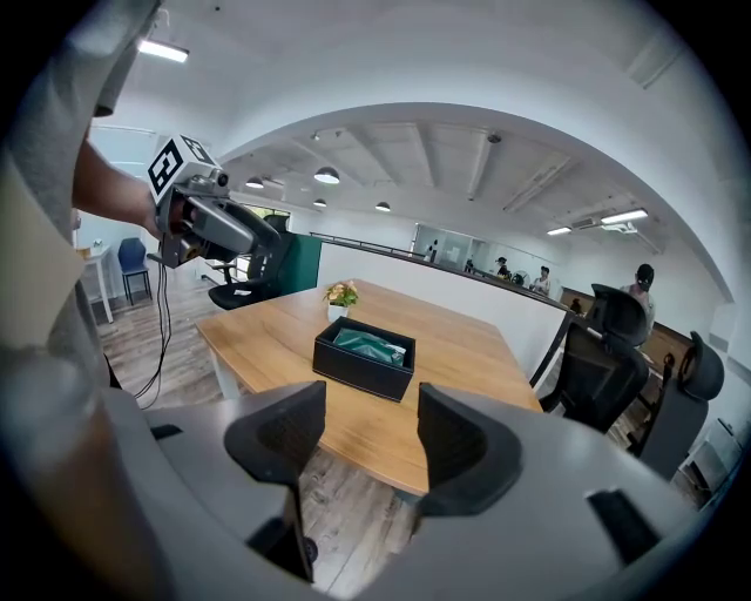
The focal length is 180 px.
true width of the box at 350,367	20.5 cm
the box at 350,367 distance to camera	34.7 cm
